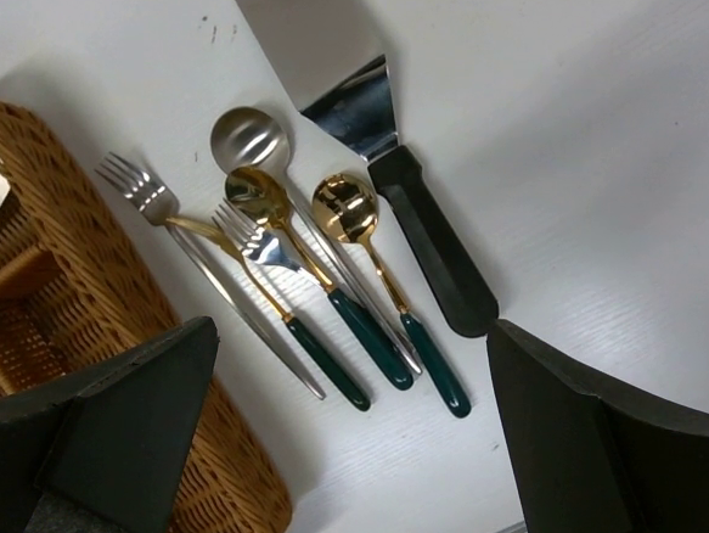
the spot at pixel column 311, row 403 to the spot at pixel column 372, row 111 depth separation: 2 inches
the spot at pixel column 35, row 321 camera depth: 14 inches
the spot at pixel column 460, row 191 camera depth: 12 inches
